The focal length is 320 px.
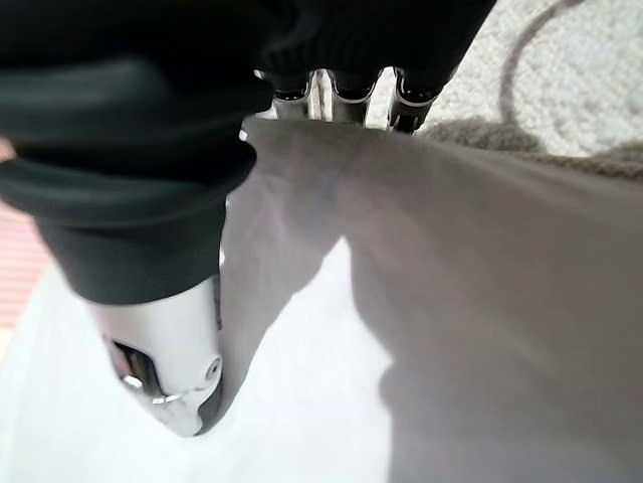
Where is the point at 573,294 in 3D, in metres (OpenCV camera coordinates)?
(0.090, 0.012, 0.108)

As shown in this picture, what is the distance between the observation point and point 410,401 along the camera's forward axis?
0.10 m

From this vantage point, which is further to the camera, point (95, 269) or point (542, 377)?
point (542, 377)

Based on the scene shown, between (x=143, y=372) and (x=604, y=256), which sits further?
(x=604, y=256)

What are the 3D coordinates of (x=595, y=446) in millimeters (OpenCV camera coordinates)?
(82, 54, 89)

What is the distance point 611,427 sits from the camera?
0.296 ft

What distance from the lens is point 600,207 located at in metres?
0.11

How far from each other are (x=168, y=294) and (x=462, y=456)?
9.6 cm

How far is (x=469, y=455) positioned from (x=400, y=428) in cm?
2.1

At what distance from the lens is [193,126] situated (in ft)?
0.16

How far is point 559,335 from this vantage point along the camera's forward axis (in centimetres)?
10.4

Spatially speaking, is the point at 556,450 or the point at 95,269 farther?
the point at 556,450

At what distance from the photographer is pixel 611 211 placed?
0.11 metres

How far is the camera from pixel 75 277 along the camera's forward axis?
0.06 meters

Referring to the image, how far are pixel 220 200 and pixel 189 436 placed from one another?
71 millimetres

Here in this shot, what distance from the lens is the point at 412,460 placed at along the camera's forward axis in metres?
0.10

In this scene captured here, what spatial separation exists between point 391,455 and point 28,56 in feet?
0.39

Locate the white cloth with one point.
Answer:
(421, 303)
